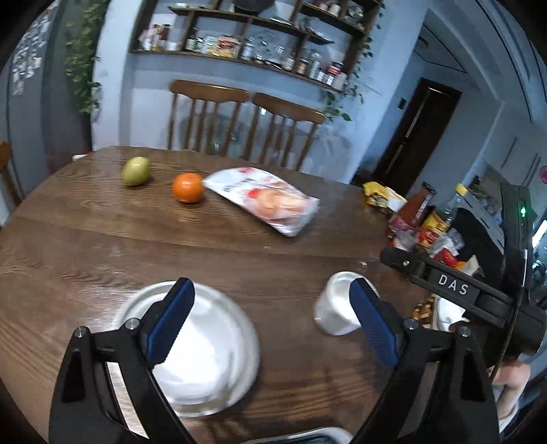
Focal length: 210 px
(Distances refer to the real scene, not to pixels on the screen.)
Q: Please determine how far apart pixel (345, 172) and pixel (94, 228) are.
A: approximately 64.2 inches
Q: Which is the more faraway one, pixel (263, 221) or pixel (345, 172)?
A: pixel (345, 172)
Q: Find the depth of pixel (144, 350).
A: approximately 2.4 inches
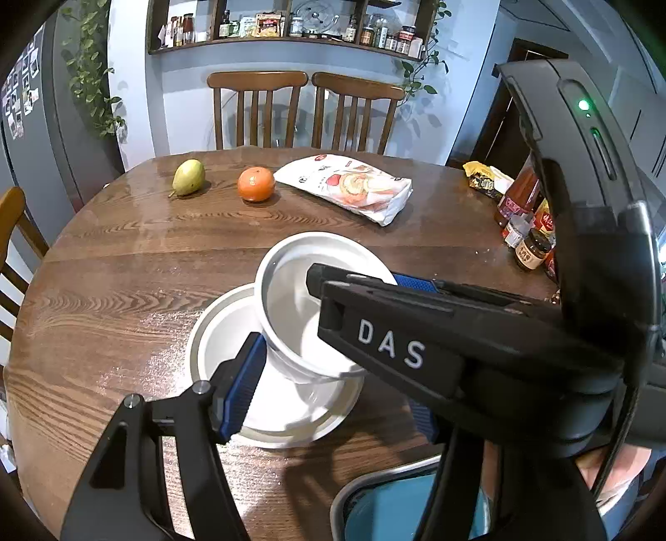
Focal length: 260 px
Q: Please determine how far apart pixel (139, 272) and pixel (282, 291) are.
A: approximately 10.1 inches
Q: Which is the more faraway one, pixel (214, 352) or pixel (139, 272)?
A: pixel (139, 272)
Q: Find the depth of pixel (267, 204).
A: approximately 15.0 inches
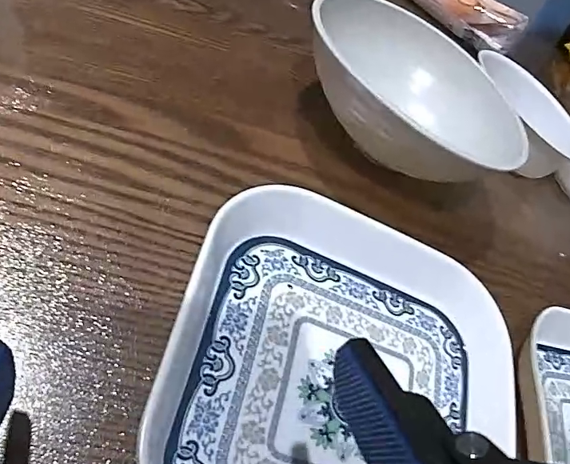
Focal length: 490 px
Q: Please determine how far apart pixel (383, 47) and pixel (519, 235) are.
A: approximately 5.9 inches
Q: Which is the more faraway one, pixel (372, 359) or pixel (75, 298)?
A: pixel (75, 298)
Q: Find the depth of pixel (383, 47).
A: approximately 11.4 inches
